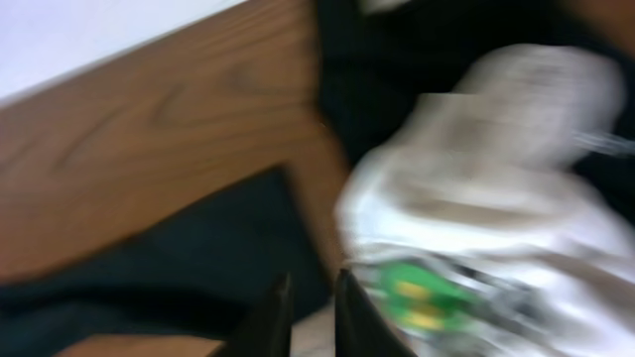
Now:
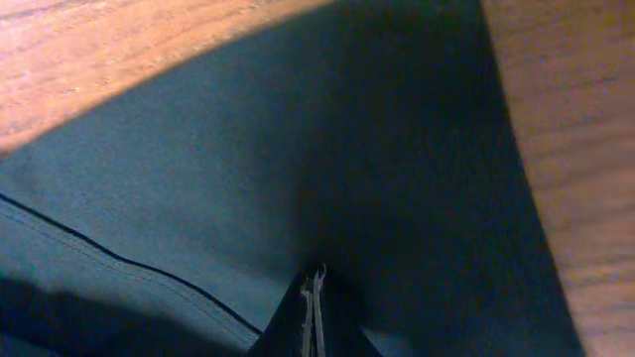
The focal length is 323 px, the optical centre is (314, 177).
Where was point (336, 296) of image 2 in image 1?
on the gripper
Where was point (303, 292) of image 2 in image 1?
on the gripper
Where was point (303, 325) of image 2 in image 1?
on the gripper
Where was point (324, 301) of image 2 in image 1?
on the gripper
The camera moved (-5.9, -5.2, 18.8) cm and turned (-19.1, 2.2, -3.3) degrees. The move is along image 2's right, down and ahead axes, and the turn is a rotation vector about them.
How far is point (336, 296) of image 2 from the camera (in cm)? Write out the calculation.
Match in image 1: it moves with the camera, so can't triangulate
Depth ≈ 7.5 cm
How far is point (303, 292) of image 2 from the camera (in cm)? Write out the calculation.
Match in image 1: it moves with the camera, so can't triangulate
Depth ≈ 7.7 cm
